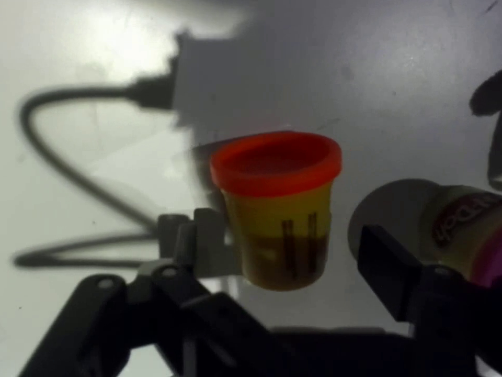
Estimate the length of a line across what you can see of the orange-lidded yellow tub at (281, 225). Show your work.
Real size ≈ 6.7 cm
Edge pixels: (275, 132), (275, 290)
Size in pixels = 290 - 132 = 158 px
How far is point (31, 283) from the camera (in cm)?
19.8
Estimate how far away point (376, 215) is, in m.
0.189
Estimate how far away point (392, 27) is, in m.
0.163
